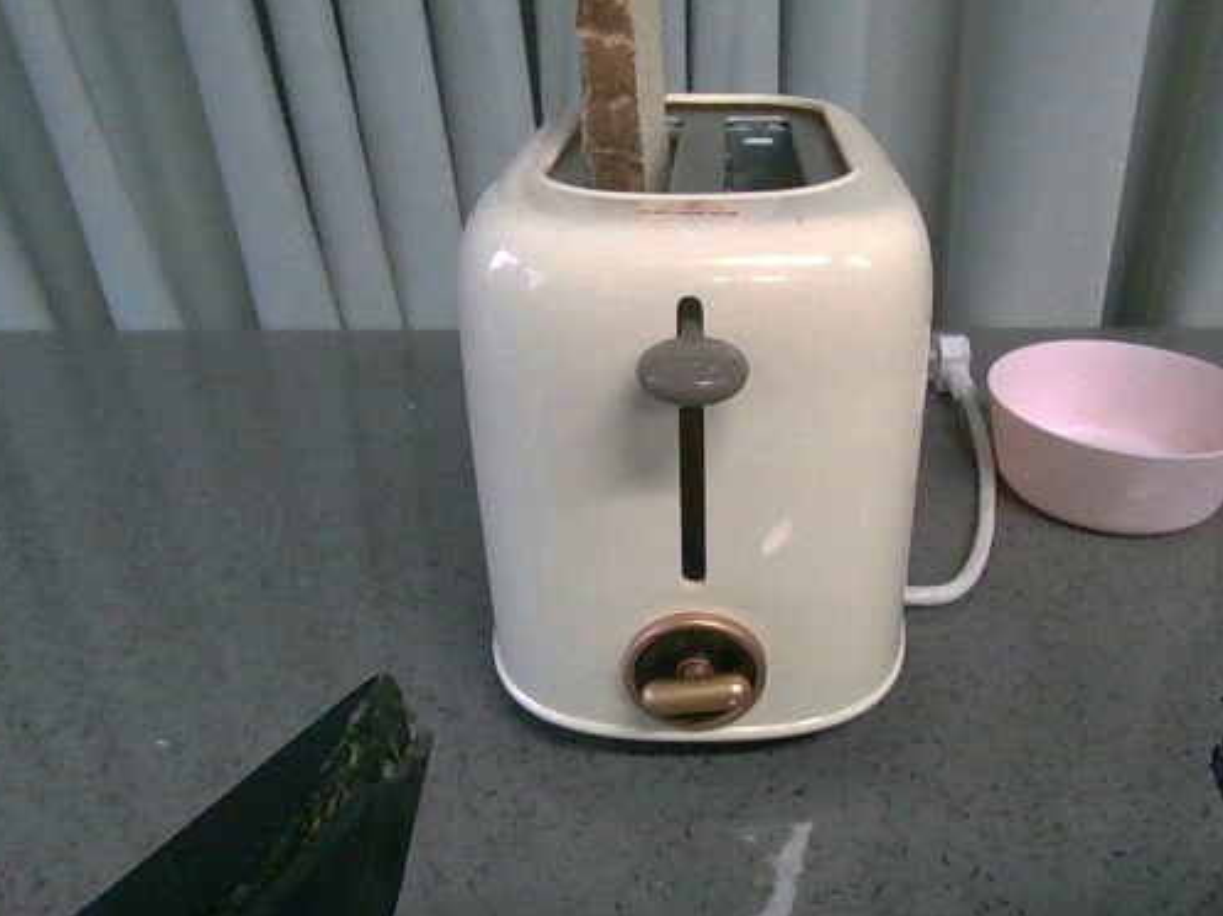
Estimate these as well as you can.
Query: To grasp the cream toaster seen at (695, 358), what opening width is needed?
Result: 11.6 cm
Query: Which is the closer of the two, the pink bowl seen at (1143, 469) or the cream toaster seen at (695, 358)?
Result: The cream toaster is closer.
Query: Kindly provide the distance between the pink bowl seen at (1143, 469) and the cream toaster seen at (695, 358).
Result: Straight line: 24.5 cm.
